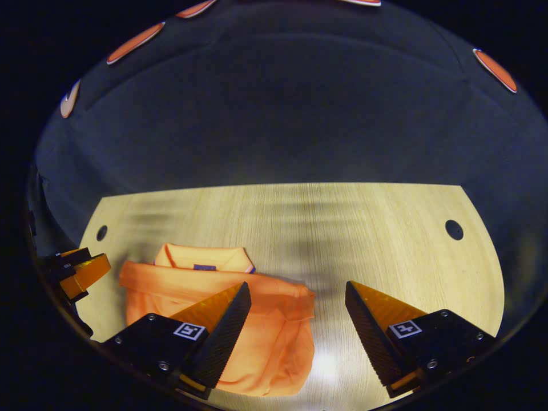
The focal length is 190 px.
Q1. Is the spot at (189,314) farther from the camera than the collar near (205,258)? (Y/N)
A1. N

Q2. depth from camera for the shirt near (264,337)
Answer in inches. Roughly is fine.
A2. The shirt near (264,337) lies at roughly 7 in from the camera.

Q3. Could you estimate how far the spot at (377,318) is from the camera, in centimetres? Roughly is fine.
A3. The z-distance from the camera to the spot at (377,318) is 8 cm.

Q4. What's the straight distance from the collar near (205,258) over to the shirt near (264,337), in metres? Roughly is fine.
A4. As the crow flies, the collar near (205,258) to the shirt near (264,337) is 0.16 m.

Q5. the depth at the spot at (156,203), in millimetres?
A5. The camera sees the spot at (156,203) at a depth of 378 mm.

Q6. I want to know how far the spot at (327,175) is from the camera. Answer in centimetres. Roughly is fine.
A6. The camera is separated from the spot at (327,175) by 33 cm.

